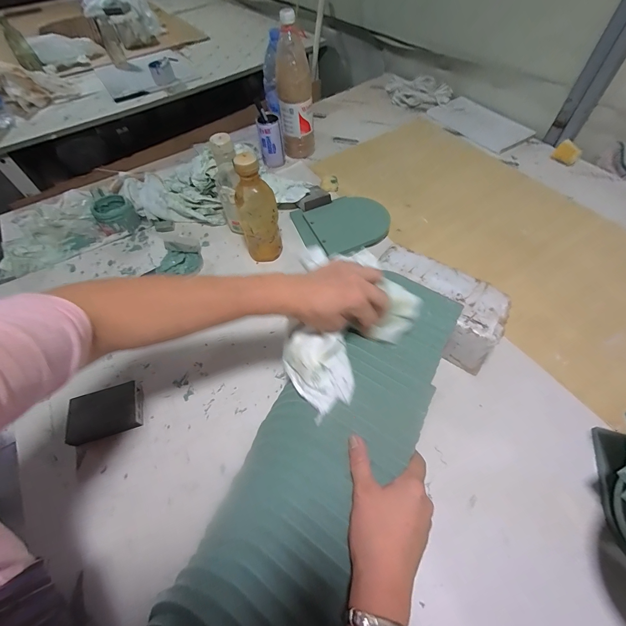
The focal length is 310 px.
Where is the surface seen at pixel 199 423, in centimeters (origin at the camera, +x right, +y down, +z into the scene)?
(-17.7, 17.3, 48.2)

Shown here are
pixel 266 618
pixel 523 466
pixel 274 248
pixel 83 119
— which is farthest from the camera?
pixel 83 119

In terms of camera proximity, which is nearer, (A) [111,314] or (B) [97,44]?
(A) [111,314]

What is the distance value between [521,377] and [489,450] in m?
0.126

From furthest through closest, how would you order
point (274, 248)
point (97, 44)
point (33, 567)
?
point (97, 44) → point (274, 248) → point (33, 567)

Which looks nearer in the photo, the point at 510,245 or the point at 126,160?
the point at 510,245

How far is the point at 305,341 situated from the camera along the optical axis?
391 mm

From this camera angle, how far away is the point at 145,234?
712 mm

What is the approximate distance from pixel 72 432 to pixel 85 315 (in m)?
0.287

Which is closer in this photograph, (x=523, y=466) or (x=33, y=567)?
(x=33, y=567)

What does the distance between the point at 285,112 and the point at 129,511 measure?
2.905 ft

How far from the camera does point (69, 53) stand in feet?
4.092

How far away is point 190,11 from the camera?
1581mm

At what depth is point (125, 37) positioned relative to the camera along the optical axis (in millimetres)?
1395

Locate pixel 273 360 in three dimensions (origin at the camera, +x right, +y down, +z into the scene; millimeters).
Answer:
(-69, 81, 532)

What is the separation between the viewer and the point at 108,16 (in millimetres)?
1277

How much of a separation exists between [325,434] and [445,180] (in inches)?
28.51

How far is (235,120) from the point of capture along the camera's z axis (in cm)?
96.5

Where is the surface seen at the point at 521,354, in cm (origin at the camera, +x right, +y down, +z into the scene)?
(33.3, 6.6, 49.1)

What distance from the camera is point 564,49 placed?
2.646ft

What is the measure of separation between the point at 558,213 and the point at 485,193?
161 millimetres

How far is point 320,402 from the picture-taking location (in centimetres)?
36.3

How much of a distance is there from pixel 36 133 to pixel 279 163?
83.1 centimetres
